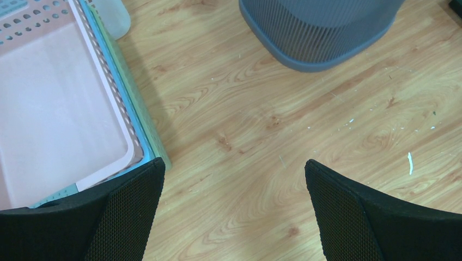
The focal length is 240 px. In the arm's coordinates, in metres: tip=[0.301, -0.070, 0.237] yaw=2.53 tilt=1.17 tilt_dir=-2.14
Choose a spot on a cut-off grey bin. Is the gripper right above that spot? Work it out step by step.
Cut-off grey bin: at (313, 32)
Spot straight below the gripper: (247, 187)
Offset right in the image ≈ 0.092 m
Offset up in the image ≈ 0.199 m
Image right, in the arm's axes = (cos(yaw), sin(yaw)) = (cos(2.53), sin(2.53)) = (-0.819, 0.574)
Image up, in the arm's axes = (-sin(yaw), cos(yaw)) = (-0.574, -0.819)
Move = offset right × image right + offset up × image up = 0.092 × (-0.819, 0.574) + 0.199 × (-0.574, -0.819) = (-0.190, -0.110) m
New position = tip + move = (0.301, -0.070) + (-0.190, -0.110) = (0.111, -0.180) m
Distance to move = √((-0.190)² + (-0.110)²) = 0.220 m
Lined up (within 0.02 m)? 0.220 ≥ 0.02, so no
